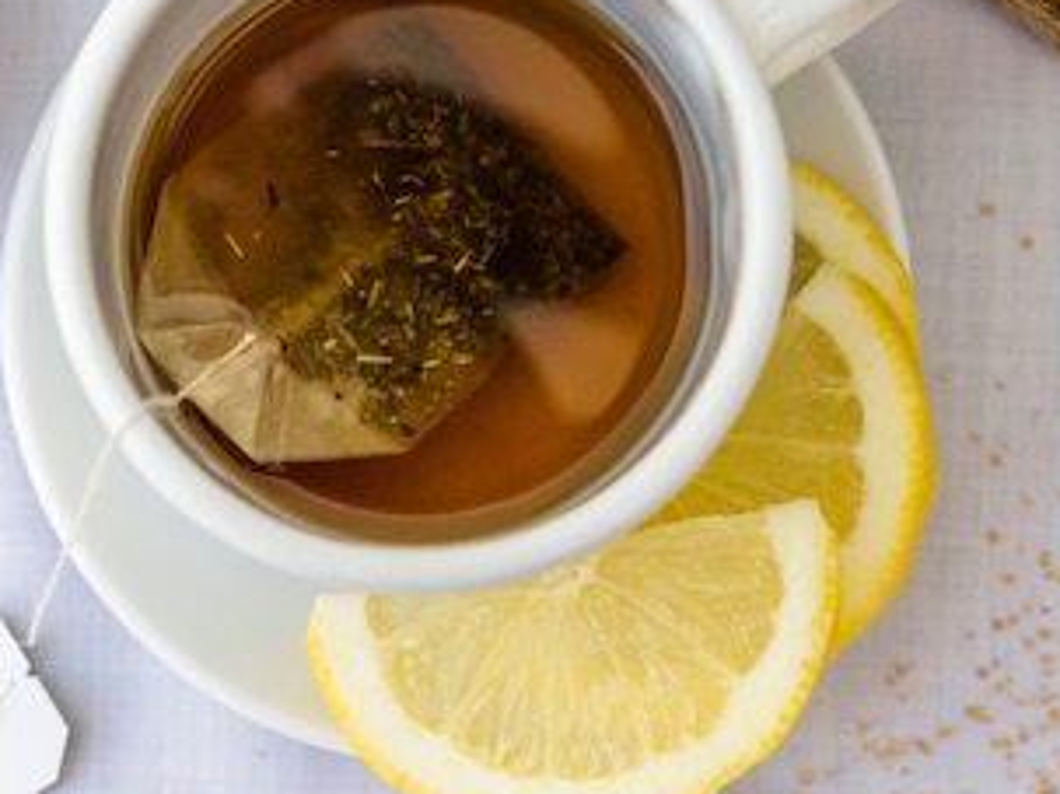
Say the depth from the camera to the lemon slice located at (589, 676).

20.4 in

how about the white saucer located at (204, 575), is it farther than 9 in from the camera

yes

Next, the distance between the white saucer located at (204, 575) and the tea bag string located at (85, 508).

1.1 in

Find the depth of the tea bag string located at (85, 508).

19.6 in

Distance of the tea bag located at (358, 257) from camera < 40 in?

yes

